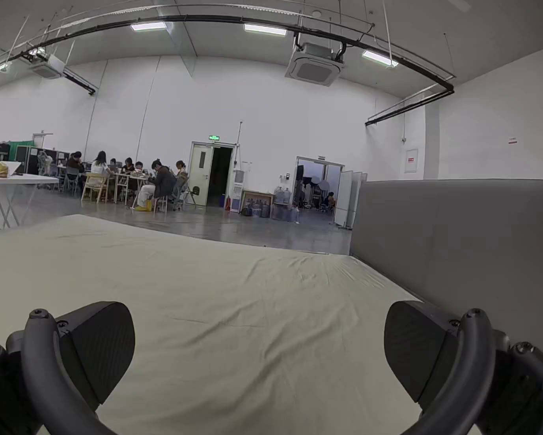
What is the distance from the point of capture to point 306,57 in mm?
3317

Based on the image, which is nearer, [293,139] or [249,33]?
[249,33]

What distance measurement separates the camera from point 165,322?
1.574 feet

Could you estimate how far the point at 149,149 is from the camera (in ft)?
21.756

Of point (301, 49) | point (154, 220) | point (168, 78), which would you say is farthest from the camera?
point (168, 78)

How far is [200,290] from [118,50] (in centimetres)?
936.2

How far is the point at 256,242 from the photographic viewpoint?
12.387 ft

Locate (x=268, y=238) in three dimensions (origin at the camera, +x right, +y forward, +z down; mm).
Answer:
(-58, 4250, 402)

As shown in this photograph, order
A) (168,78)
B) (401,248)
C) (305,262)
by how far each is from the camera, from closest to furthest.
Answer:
(401,248) → (305,262) → (168,78)

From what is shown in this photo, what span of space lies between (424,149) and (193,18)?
7.792 m

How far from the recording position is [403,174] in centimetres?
768.6

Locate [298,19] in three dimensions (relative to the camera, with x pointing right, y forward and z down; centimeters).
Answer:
(74.0, 393.2, -470.1)

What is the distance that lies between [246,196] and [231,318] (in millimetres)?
6389

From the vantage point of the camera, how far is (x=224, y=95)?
6722 mm

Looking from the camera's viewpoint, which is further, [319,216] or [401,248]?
[319,216]

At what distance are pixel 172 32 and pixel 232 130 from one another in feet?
11.963

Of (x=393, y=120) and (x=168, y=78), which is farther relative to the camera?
(x=393, y=120)

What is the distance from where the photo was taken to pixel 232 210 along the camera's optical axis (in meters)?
7.100

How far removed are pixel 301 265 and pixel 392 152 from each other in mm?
8462

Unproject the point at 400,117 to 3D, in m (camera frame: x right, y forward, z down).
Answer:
(5.297, 7.535, -3.912)

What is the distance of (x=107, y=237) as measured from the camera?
0.956 meters

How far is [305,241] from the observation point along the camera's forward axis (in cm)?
445.1

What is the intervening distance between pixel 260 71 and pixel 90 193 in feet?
21.856
